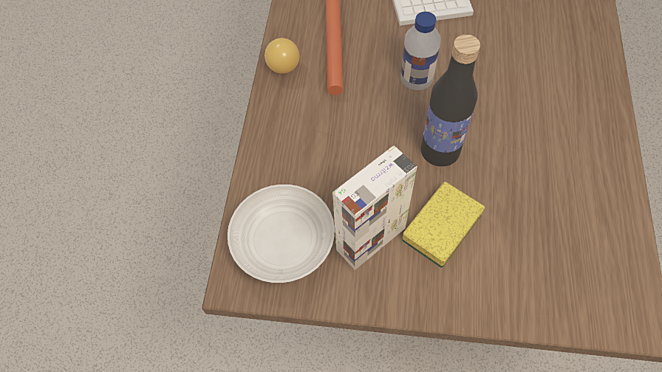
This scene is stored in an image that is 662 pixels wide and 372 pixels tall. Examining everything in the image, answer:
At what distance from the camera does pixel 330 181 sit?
0.85 m

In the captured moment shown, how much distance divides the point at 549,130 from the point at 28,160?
1612 millimetres

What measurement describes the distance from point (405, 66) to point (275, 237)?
0.34 meters

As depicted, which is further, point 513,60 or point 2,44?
point 2,44

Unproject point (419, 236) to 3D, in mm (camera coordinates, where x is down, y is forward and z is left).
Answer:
(69, 771, -120)

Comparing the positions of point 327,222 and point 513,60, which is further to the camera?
point 513,60

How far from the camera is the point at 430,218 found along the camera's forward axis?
78.3cm

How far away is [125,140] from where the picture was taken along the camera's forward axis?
1.84 m

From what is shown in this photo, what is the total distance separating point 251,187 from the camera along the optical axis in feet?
2.78

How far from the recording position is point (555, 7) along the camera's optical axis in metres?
1.00

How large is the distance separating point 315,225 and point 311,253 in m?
0.04

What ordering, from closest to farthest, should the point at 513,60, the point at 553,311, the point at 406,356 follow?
the point at 553,311
the point at 513,60
the point at 406,356

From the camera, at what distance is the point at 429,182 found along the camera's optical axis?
83.9cm

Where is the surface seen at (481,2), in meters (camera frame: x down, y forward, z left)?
(-0.326, 1.010, -0.267)

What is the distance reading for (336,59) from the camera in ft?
3.04

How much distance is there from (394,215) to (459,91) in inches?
6.96

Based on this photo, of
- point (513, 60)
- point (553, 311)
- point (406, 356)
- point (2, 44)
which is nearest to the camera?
point (553, 311)

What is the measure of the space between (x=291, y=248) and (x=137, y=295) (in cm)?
96.2

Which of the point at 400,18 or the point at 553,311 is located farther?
the point at 400,18

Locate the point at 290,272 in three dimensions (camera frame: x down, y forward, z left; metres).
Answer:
(0.117, 0.767, 0.054)

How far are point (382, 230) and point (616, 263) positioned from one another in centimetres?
32.6

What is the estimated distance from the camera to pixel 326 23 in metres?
0.97

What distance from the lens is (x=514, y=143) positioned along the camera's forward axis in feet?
2.84
